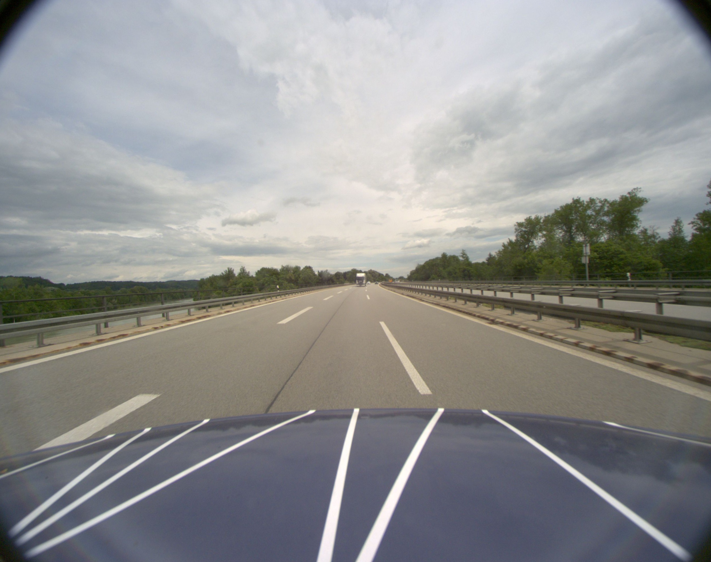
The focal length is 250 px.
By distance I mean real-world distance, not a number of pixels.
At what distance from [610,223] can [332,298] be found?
91.1m

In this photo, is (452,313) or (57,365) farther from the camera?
(452,313)

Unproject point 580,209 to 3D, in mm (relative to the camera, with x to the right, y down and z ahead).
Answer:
(62719, -20917, 70148)

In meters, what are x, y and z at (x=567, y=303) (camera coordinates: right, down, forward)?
(9.15, 0.83, 10.87)

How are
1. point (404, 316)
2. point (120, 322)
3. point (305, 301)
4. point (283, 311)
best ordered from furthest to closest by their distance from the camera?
point (305, 301) > point (283, 311) > point (404, 316) > point (120, 322)

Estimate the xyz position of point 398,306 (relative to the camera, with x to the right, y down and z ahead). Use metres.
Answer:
(2.51, 1.36, 14.96)

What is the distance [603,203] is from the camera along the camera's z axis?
67.5 m

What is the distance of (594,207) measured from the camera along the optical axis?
224ft

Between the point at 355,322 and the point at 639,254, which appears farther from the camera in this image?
the point at 639,254

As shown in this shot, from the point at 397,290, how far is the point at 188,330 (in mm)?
27173

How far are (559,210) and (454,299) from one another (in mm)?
85102

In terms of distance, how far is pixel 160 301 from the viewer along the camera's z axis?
35.7ft

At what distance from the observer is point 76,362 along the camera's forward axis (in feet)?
17.8

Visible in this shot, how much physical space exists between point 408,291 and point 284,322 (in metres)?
20.5

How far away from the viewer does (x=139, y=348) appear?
21.3ft

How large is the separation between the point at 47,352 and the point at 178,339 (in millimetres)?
2565

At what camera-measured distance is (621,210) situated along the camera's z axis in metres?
67.1

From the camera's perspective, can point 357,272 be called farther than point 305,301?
Yes

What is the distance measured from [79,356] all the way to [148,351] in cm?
141

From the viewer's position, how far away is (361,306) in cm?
1536

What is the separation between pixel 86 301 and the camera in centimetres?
795

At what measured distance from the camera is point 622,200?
224 feet

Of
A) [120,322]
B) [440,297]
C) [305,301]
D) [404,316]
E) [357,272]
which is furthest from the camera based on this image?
[357,272]
